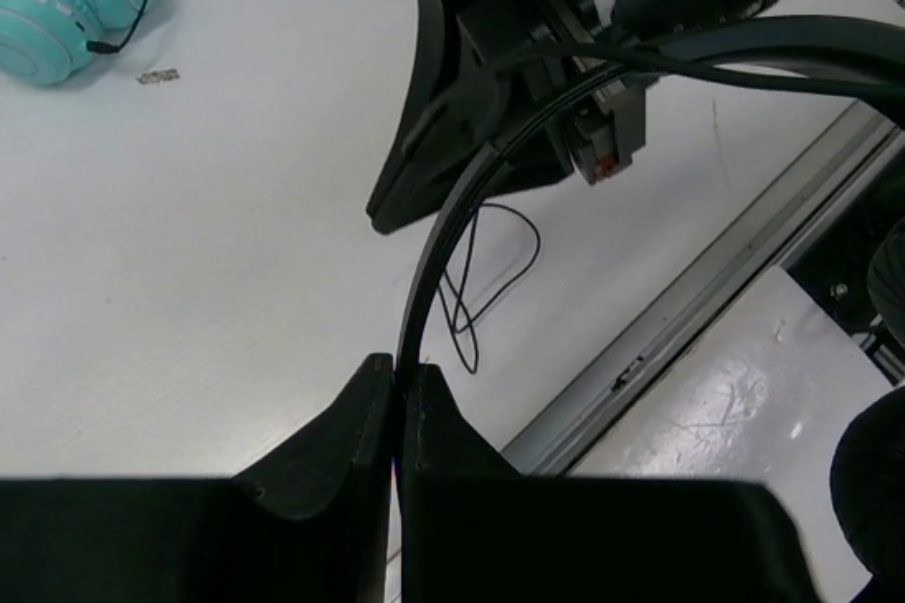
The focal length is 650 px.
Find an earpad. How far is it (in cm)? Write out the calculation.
Location: (894, 476)
Opposite edges: (894, 392), (894, 590)
Span in pixels = 590 - 392 = 198 px
Physical span ~ 5.3 cm
Depth = focal length * physical span / span in pixels = 650 * 5.3 / 198 = 17.4 cm
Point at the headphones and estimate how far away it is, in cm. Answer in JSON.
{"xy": [38, 22], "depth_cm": 43.1}
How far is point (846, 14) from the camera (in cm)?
57.9
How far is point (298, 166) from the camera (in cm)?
49.2
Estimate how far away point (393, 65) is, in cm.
52.2
